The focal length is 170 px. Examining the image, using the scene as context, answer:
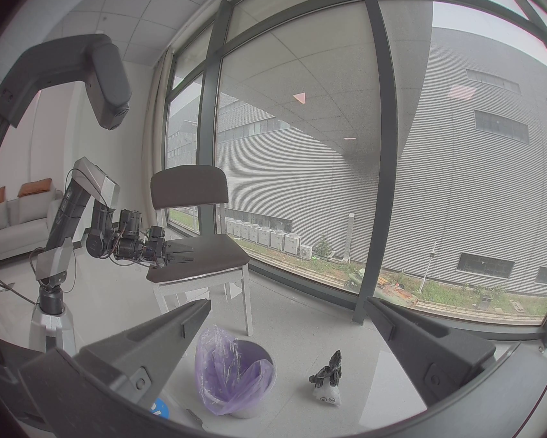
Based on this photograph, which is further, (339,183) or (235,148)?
(235,148)

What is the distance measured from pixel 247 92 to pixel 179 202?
95.8 centimetres

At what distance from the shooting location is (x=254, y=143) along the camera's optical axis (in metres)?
1.10

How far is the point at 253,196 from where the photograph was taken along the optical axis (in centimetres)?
119.6

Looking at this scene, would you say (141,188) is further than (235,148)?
Yes

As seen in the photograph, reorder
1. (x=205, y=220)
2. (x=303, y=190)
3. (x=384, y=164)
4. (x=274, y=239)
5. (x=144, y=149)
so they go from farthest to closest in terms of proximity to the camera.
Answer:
1. (x=144, y=149)
2. (x=205, y=220)
3. (x=274, y=239)
4. (x=303, y=190)
5. (x=384, y=164)

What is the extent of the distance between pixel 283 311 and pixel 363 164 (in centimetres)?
86.4

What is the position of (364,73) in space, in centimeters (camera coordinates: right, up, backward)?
(43.4, 71.3, -58.6)

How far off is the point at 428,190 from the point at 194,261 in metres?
0.98

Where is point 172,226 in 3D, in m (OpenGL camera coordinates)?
(-1.459, -0.106, -2.239)

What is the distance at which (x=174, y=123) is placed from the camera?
182.3 centimetres

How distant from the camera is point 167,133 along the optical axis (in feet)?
6.57

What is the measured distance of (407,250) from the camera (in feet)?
2.08

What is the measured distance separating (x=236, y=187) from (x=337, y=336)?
118.2 centimetres

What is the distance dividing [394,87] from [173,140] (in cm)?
233.8

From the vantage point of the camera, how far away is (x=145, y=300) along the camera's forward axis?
0.88m

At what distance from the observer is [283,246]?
110.1cm

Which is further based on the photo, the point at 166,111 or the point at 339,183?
the point at 166,111

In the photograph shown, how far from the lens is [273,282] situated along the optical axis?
111.3 centimetres

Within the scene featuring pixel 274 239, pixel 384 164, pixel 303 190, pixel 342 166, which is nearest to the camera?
pixel 384 164

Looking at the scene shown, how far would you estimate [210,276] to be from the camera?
0.55 m

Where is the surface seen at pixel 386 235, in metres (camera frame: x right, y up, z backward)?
(0.438, -0.064, -0.565)

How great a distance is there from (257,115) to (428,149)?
102.7 centimetres
